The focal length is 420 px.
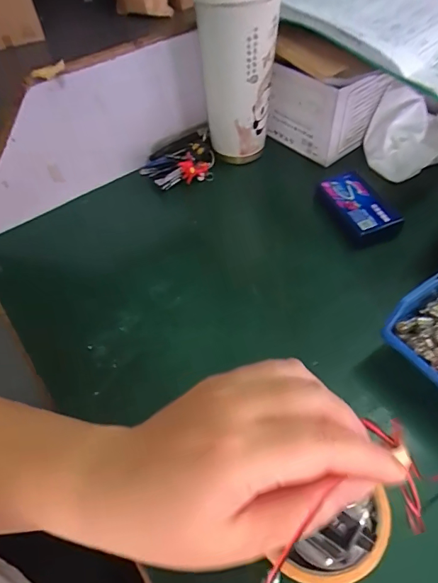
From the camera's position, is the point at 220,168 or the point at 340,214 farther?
the point at 220,168

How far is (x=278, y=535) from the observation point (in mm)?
174

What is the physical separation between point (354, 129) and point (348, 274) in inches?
8.30

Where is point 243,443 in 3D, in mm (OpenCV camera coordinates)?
(10, 61, 167)

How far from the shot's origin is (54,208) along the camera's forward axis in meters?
0.479

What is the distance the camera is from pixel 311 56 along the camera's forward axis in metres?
0.527

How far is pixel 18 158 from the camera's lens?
419mm

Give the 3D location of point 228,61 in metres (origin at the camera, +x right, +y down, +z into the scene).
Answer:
(0.010, -0.241, 0.437)

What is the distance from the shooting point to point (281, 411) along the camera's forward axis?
0.183 metres

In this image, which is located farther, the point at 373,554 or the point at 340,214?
the point at 340,214

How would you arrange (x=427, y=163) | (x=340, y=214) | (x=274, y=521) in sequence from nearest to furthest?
(x=274, y=521), (x=340, y=214), (x=427, y=163)

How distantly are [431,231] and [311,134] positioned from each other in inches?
6.92

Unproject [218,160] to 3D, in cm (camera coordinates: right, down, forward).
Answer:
(0.0, -16.0, 50.7)

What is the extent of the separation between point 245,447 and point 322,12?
1.460 ft

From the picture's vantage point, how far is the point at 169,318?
0.385m

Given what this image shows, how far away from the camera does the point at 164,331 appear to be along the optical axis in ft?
1.212

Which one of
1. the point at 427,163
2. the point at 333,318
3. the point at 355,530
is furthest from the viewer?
the point at 427,163

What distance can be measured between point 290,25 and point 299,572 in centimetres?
50.7

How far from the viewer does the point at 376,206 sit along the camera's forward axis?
430 millimetres

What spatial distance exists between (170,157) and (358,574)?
42.7cm

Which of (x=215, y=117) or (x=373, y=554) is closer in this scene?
(x=373, y=554)

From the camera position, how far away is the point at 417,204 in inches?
18.43

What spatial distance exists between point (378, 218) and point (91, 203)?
32.1 cm
